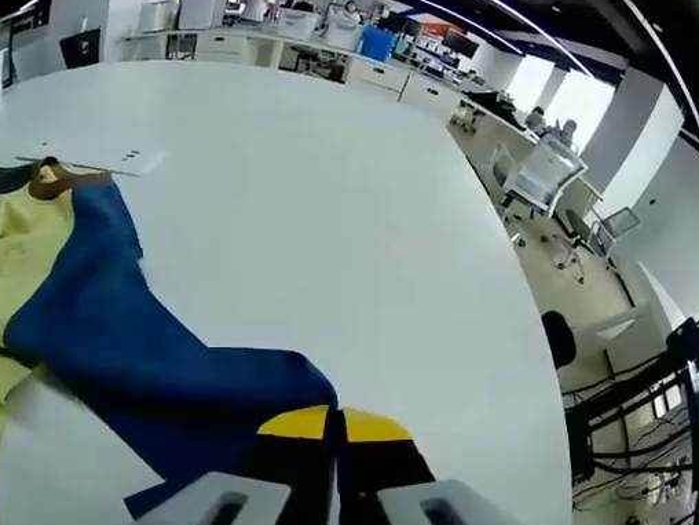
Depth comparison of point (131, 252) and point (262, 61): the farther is point (262, 61).
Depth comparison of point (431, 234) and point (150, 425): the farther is point (431, 234).
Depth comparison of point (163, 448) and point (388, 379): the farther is point (388, 379).
